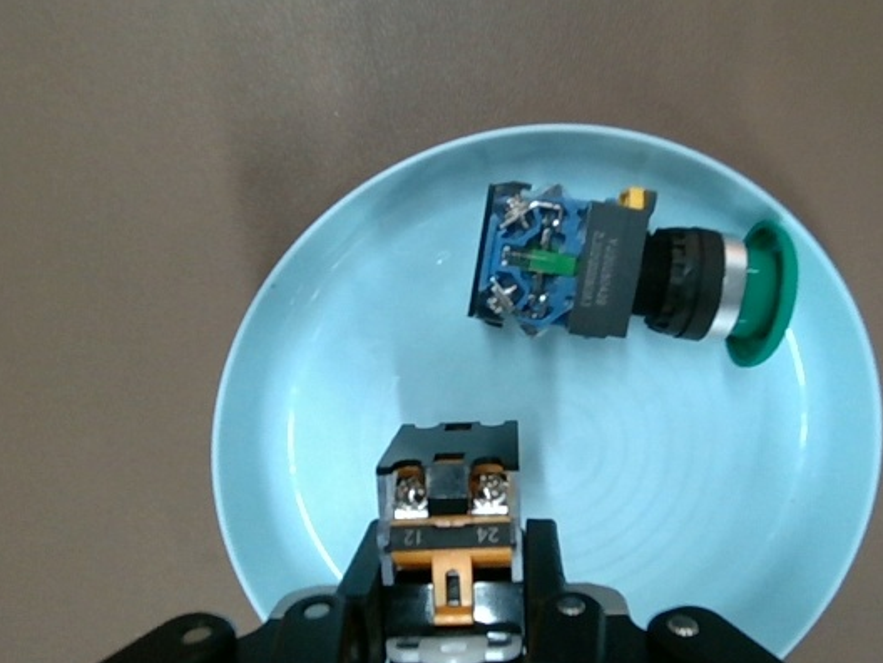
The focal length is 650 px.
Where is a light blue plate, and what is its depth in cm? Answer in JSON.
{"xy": [704, 481], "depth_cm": 20.2}
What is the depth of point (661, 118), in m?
0.18
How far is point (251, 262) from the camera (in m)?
0.18
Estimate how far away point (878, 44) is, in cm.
18.2
